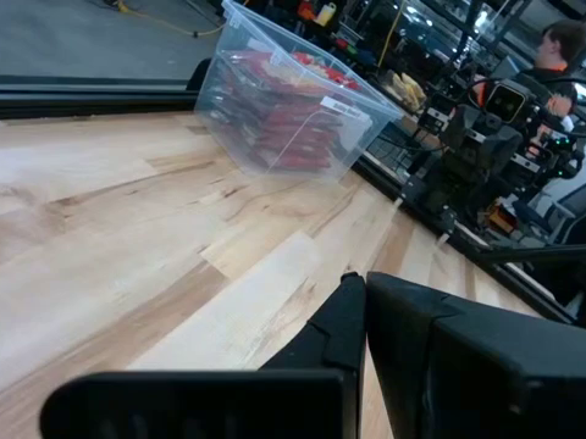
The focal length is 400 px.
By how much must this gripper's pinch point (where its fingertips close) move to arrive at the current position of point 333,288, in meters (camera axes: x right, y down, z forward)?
(0.024, 0.052, 0.303)

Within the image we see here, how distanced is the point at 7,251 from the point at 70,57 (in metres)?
2.581

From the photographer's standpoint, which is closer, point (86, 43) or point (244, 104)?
point (244, 104)

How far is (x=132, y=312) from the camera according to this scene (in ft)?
0.871

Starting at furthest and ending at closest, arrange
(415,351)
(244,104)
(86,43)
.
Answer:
(86,43)
(244,104)
(415,351)

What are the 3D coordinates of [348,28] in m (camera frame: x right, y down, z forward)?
(0.466, -1.586, 3.256)

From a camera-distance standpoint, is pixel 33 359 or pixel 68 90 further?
pixel 68 90

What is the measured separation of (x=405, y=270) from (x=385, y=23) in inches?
122.13

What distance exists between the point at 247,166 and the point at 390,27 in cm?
306.6

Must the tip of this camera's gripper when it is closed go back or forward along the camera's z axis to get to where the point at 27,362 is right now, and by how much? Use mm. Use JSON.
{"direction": "forward", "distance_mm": 104}

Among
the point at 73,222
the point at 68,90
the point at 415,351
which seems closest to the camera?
the point at 415,351

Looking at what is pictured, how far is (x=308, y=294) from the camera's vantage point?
0.379 metres

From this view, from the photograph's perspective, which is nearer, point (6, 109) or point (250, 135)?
point (6, 109)

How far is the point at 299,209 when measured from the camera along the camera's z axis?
51.1cm

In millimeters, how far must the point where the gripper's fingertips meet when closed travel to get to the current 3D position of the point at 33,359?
193

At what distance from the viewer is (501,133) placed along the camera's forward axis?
56.8 centimetres

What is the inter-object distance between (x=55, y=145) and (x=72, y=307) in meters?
0.177

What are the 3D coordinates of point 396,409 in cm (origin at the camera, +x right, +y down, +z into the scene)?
(1.9, 3.5, 7.1)

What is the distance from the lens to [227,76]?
51.1cm

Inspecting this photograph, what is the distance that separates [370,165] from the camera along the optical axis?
30.43 inches

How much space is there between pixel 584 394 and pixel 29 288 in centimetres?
27.9

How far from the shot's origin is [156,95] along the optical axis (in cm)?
50.8

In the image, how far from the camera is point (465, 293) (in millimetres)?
581

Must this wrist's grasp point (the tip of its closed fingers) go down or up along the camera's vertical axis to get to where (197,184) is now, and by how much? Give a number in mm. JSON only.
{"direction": "up", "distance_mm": 57}

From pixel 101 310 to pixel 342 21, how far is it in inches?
138.42

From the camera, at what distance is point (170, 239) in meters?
0.341

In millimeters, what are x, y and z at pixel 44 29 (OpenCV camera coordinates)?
(-1499, -1152, 2526)
